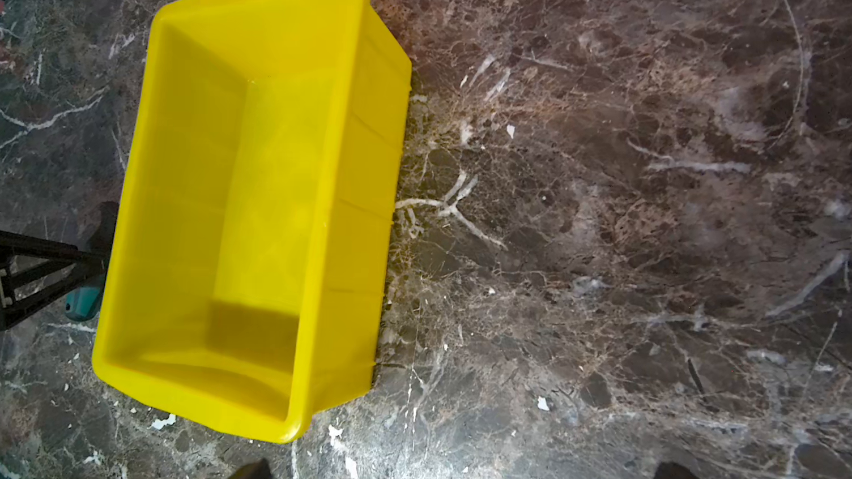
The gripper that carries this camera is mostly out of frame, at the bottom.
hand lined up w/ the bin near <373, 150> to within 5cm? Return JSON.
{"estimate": false}
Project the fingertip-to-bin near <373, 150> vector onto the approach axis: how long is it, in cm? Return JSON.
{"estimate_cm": 16.6}
